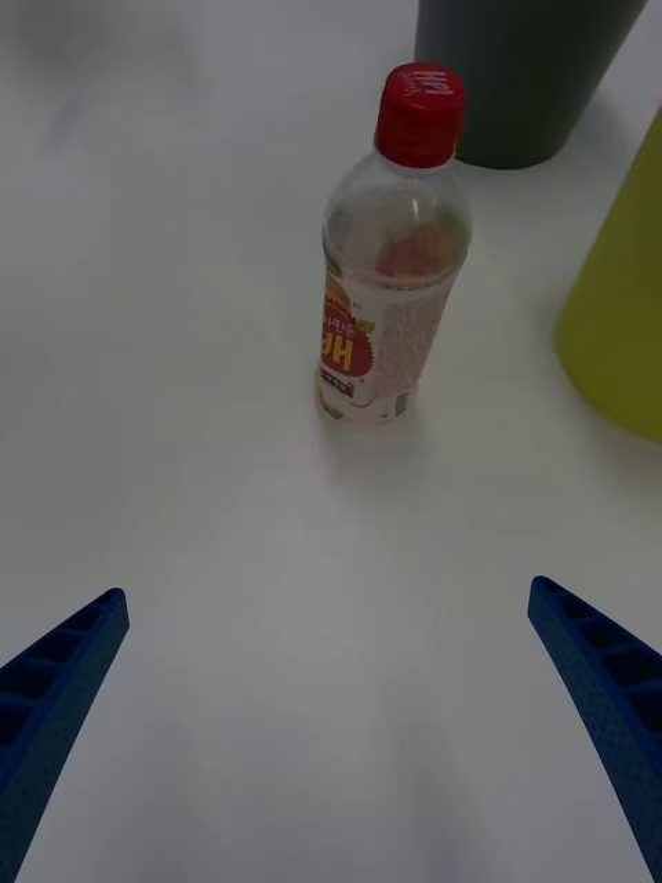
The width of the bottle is 2.5 inches.
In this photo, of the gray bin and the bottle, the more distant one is the gray bin.
